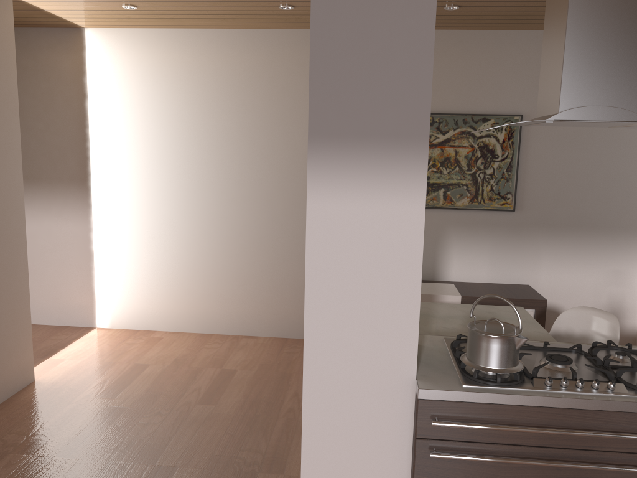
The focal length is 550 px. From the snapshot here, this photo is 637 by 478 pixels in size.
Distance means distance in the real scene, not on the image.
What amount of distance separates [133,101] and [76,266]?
5.31 ft

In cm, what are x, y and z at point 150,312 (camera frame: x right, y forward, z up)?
(-156, 513, -68)

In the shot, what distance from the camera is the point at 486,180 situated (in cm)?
465

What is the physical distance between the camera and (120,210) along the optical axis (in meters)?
5.01

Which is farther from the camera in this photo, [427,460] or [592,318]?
[592,318]

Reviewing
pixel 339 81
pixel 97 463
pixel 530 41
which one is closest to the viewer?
pixel 339 81

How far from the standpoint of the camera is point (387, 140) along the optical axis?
5.97ft

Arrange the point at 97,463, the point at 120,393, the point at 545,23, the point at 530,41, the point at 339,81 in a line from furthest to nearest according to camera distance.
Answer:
the point at 530,41 > the point at 120,393 > the point at 97,463 > the point at 545,23 > the point at 339,81

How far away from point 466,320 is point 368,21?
1922 mm

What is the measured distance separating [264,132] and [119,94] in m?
1.33

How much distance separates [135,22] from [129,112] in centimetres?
76

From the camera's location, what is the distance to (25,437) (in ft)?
10.6

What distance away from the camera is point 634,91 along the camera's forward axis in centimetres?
180

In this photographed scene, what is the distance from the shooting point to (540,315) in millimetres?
4262

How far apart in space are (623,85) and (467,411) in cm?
119

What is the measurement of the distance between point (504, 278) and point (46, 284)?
4187 millimetres

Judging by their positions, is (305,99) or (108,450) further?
(305,99)

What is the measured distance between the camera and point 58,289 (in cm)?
518

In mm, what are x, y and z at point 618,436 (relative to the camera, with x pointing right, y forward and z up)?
(972, 1786, -639)

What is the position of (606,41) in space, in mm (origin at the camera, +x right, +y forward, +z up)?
(931, 1782, 638)

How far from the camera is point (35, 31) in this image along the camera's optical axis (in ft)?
15.9

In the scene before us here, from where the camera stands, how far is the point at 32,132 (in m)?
4.97

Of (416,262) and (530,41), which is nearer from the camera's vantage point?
(416,262)
